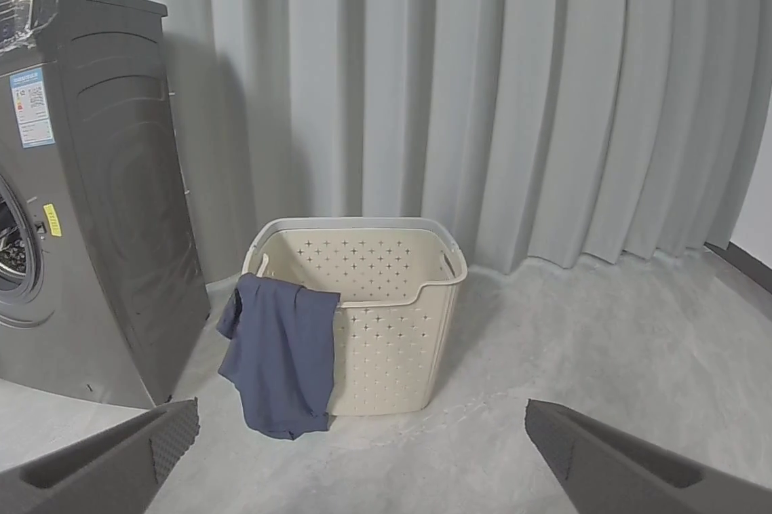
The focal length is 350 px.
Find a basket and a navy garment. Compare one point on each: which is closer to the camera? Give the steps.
Basket: at (395, 272), depth: about 81.2 cm
Navy garment: at (277, 327), depth: about 54.0 cm
Compare the depths: 54.0 < 81.2
Closer: navy garment
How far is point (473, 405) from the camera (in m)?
0.714
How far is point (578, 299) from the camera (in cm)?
104.8
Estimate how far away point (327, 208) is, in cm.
105.3
